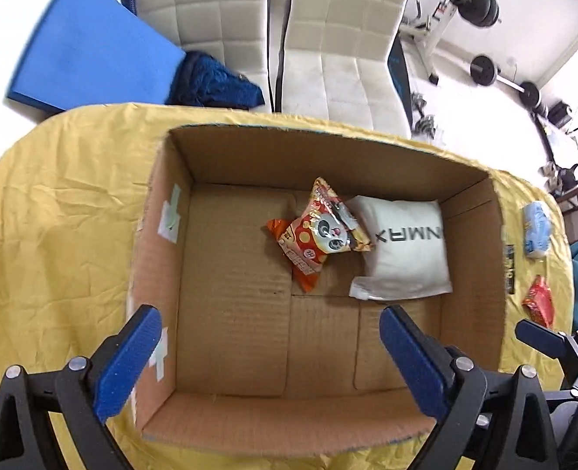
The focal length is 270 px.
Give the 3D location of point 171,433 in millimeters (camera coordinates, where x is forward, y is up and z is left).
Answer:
(149, -155, 86)

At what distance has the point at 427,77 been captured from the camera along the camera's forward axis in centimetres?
143.3

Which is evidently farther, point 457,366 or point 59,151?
point 59,151

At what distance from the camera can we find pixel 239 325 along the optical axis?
0.264m

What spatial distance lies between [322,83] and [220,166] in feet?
2.184

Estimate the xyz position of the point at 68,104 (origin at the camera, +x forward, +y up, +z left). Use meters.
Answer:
(0.314, 0.234, 0.391)

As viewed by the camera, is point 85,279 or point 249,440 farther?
point 85,279

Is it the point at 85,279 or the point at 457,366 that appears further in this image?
the point at 85,279

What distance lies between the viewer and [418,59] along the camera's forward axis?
148.1 cm

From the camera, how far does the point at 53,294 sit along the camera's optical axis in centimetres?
23.3

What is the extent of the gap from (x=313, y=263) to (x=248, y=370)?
13.2 cm

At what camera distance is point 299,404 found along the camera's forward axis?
0.783 feet

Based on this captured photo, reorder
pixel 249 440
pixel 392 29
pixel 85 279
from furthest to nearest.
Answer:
pixel 392 29 > pixel 85 279 > pixel 249 440

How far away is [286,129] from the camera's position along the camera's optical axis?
7.74 inches

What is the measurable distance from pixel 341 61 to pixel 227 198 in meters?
0.798

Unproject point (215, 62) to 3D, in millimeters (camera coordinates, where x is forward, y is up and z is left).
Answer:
(623, 490, 200)

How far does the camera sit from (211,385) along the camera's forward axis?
0.802 ft

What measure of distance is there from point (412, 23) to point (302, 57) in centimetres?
145.0

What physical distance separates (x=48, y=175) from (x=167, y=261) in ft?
0.850

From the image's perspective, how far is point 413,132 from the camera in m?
1.235

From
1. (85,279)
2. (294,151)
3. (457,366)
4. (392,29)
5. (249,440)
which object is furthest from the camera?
(392,29)

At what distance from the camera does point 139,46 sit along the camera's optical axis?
427 millimetres

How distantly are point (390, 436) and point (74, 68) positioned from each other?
2.229 ft
